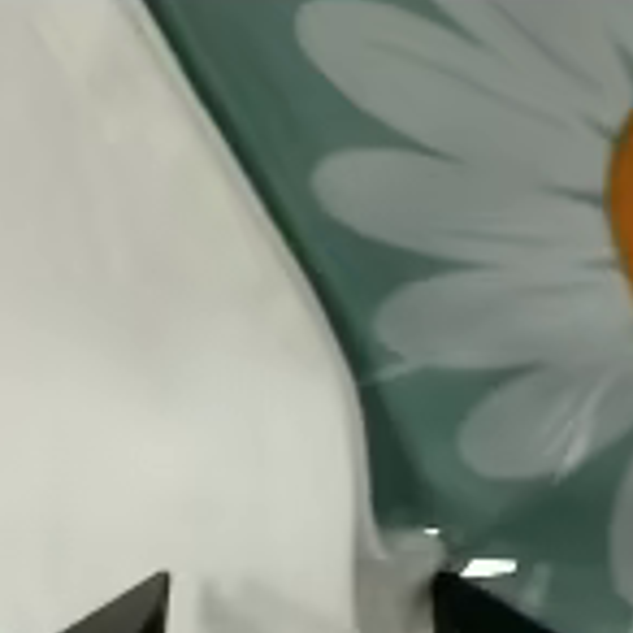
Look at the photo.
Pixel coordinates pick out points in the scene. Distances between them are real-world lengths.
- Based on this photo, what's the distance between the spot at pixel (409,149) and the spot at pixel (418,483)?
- roughly 0.053 meters
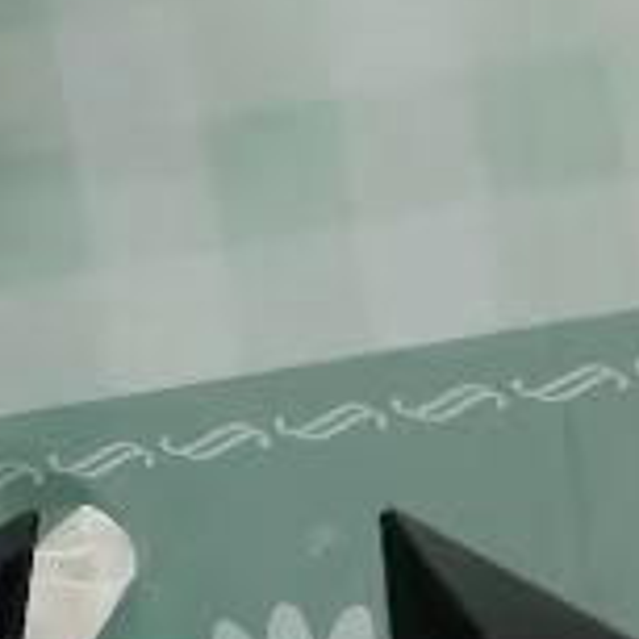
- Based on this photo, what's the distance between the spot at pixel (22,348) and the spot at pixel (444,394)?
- roughly 0.129 meters
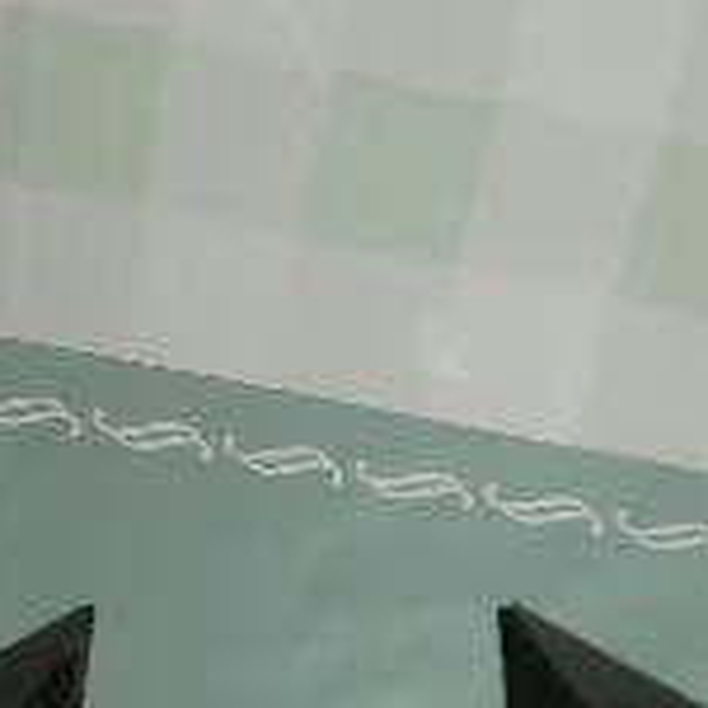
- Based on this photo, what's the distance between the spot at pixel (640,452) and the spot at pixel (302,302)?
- roughly 0.097 meters
